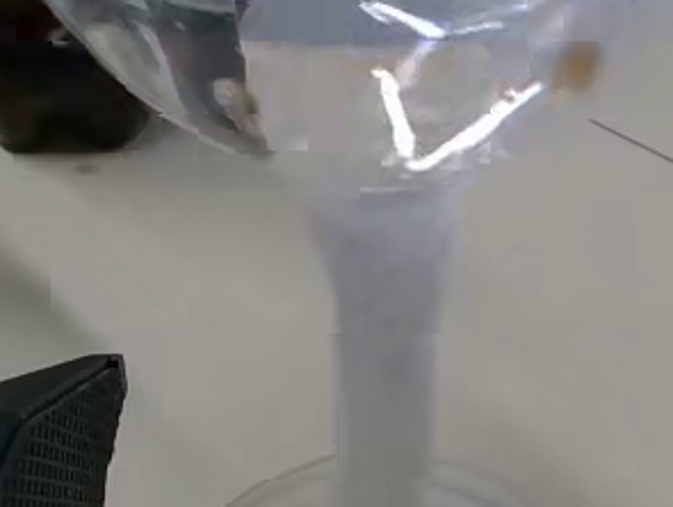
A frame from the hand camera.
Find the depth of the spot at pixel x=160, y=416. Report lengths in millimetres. about 188 millimetres
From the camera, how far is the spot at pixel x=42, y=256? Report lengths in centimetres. about 24.5 centimetres
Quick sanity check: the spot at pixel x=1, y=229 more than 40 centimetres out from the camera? no
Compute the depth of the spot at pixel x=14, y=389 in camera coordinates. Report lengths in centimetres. about 8.3 centimetres
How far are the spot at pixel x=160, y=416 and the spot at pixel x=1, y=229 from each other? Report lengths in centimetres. about 9.9 centimetres
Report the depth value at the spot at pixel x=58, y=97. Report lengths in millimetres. about 274 millimetres
